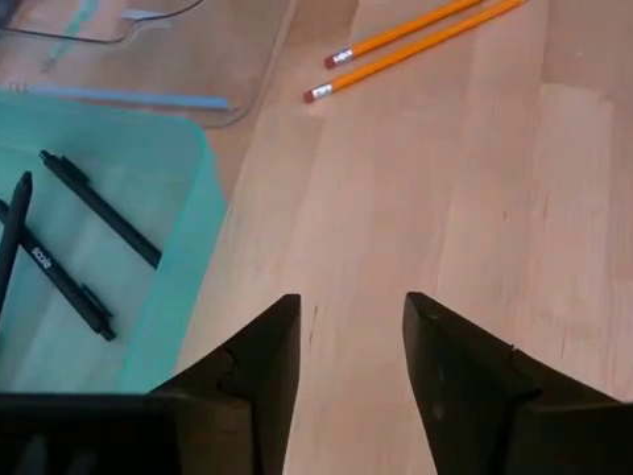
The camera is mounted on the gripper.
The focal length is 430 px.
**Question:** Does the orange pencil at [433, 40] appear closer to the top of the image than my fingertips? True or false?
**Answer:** True.

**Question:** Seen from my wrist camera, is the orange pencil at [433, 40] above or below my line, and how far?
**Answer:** Up: 8.8 centimeters.

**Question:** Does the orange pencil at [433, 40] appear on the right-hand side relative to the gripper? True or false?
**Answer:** True.

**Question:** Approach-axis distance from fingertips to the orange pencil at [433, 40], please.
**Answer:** 24.4 centimeters.

